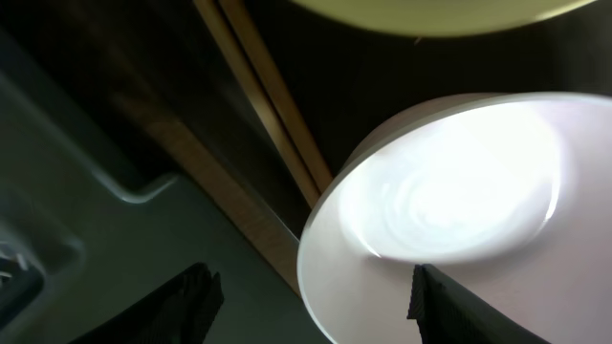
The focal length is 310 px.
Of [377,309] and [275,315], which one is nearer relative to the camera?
[377,309]

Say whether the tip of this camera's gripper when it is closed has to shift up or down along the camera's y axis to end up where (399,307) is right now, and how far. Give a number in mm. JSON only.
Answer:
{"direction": "down", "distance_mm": 28}

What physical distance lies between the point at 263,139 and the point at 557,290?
0.136 meters

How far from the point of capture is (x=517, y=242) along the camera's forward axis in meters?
0.139

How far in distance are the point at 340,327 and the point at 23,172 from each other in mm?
119

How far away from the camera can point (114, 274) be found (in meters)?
0.102

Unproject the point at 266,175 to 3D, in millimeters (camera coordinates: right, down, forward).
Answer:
(-19, 1, 139)

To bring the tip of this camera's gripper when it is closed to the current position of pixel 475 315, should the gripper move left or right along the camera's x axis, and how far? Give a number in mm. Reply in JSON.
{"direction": "right", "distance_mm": 35}

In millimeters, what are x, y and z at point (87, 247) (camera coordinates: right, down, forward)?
(-72, 24, 100)

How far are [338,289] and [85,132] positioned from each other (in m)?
0.118

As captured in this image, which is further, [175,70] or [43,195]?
[175,70]

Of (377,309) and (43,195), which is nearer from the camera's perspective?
(43,195)

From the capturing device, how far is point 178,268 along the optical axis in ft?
0.402

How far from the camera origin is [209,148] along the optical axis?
0.449ft

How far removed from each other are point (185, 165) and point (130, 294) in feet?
0.194

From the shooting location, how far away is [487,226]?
0.138 meters

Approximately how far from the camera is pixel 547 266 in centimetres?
13.1

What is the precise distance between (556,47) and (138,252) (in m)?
0.163

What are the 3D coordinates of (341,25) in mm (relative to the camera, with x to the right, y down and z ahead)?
(12, -51, 108)

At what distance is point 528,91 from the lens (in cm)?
11.2

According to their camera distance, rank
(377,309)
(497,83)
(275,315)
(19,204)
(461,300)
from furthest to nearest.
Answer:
(275,315) > (377,309) > (497,83) > (19,204) > (461,300)

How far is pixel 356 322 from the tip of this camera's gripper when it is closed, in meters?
0.045

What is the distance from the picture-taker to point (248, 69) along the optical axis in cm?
11.4

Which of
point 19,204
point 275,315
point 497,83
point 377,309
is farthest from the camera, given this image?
point 275,315

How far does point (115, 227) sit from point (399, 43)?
12.0cm

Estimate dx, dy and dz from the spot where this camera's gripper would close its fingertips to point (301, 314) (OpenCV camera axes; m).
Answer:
(-0.003, 0.046, 0.079)

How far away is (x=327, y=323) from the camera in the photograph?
11.4 centimetres
